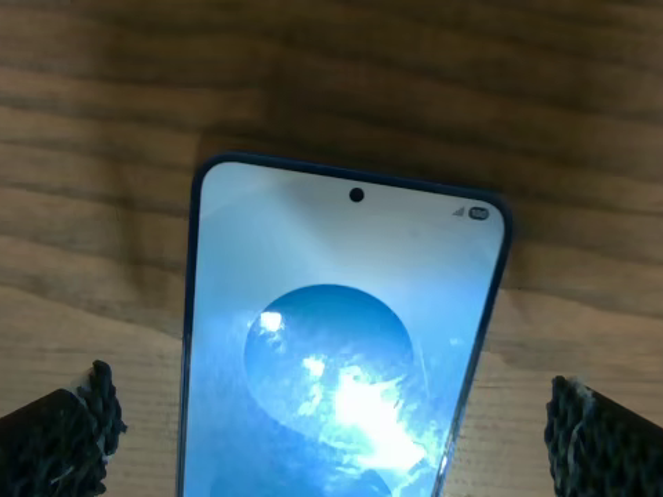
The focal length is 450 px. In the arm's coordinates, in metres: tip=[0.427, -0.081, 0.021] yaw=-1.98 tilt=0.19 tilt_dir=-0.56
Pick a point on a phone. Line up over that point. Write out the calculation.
Phone: at (346, 260)
Spot straight below the gripper: (333, 360)
Offset right in the picture ≈ 0.003 m
Offset up in the picture ≈ 0.026 m
Picture right, in the arm's axes = (cos(yaw), sin(yaw)) = (cos(-1.98), sin(-1.98)) = (-0.398, -0.917)
Picture up, in the arm's axes = (-sin(yaw), cos(yaw)) = (0.917, -0.398)
Move = offset right · picture right + offset up · picture up = 0.003 · (-0.398, -0.917) + 0.026 · (0.917, -0.398) = (0.023, -0.013) m
Goal = tip + move = (0.427, -0.081) + (0.023, -0.013) = (0.450, -0.094) m
Length of the move = √(0.023² + (-0.013)²) = 0.026 m
Lined up to begin with (within 0.02 m)? 0.026 ≥ 0.02, so no
